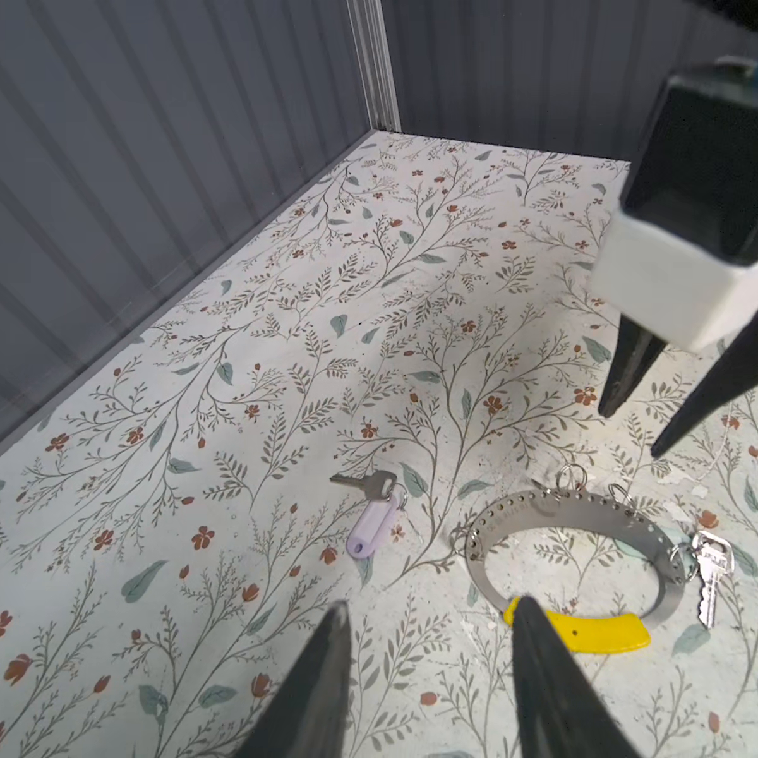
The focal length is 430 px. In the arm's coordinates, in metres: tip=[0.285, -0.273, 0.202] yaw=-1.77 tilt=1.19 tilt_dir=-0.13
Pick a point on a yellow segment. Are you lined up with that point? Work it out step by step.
Yellow segment: pixel (591, 635)
Where the gripper would land if lowered vertically: (479, 717)
Offset right in the image ≈ 0.069 m
Offset up in the image ≈ 0.034 m
Image right, in the arm's axes = (cos(yaw), sin(yaw)) = (cos(-1.77), sin(-1.77)) = (-0.198, -0.980)
Image up, in the arm's axes = (-sin(yaw), cos(yaw)) = (0.980, -0.198)
Move = offset right × image right + offset up × image up = 0.069 × (-0.198, -0.980) + 0.034 × (0.980, -0.198) = (0.020, -0.074) m
Target = tip + move = (0.285, -0.273) + (0.020, -0.074) = (0.305, -0.347) m
Length of the move = √(0.020² + (-0.074)²) = 0.077 m
Lined up (within 0.02 m)? 0.077 ≥ 0.02, so no
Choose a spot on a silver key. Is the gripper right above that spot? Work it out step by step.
Silver key: pixel (376, 482)
Where the gripper would land if lowered vertically: (479, 717)
Offset right in the image ≈ -0.066 m
Offset up in the image ≈ 0.137 m
Image right, in the arm's axes = (cos(yaw), sin(yaw)) = (cos(-1.77), sin(-1.77)) = (-0.198, -0.980)
Image up, in the arm's axes = (-sin(yaw), cos(yaw)) = (0.980, -0.198)
Move = offset right × image right + offset up × image up = -0.066 × (-0.198, -0.980) + 0.137 × (0.980, -0.198) = (0.147, 0.038) m
Target = tip + move = (0.285, -0.273) + (0.147, 0.038) = (0.432, -0.235) m
Length of the move = √(0.147² + 0.038²) = 0.152 m
Lined up (within 0.02 m)? 0.152 ≥ 0.02, so no
